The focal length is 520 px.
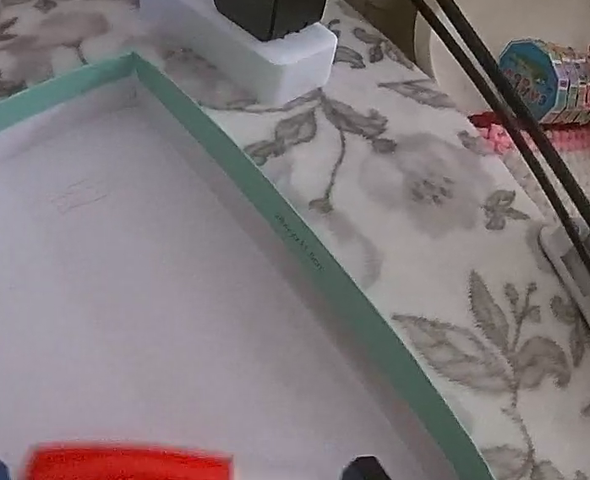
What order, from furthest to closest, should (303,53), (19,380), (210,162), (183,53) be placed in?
(183,53)
(303,53)
(210,162)
(19,380)

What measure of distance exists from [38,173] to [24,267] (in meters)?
0.046

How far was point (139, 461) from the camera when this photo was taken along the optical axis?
0.361 ft

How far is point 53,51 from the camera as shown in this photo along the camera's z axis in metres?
0.247

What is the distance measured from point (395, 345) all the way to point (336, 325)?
0.087 ft

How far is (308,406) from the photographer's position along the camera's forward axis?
0.169 meters

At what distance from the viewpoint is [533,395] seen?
19.5 centimetres

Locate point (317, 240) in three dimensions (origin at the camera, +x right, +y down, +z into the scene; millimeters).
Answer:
(7, 0, 172)

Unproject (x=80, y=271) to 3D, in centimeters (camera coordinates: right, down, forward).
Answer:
(-7.8, 1.1, 17.7)

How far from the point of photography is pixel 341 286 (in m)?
0.172

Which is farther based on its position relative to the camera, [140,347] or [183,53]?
[183,53]

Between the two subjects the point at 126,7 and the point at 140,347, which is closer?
the point at 140,347

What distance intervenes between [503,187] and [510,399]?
4.48 inches

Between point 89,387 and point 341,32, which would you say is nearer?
point 89,387

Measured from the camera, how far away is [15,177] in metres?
0.194

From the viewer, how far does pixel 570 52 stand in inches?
11.93

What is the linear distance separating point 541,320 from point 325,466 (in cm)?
12.4

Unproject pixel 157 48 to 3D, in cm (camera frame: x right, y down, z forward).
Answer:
(-6.8, -10.5, 26.1)

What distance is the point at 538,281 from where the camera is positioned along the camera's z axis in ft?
0.751

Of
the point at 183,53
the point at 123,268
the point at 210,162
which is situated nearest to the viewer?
the point at 123,268

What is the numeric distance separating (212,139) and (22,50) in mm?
142

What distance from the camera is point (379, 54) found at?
0.300 metres

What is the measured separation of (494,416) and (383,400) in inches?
2.03
